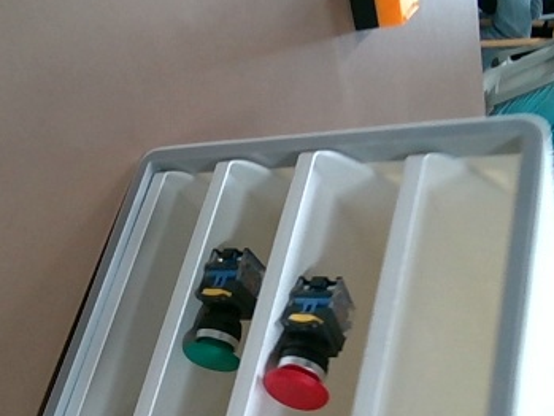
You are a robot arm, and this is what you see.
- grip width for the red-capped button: 3.5 cm.
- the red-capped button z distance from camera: 34.7 cm.
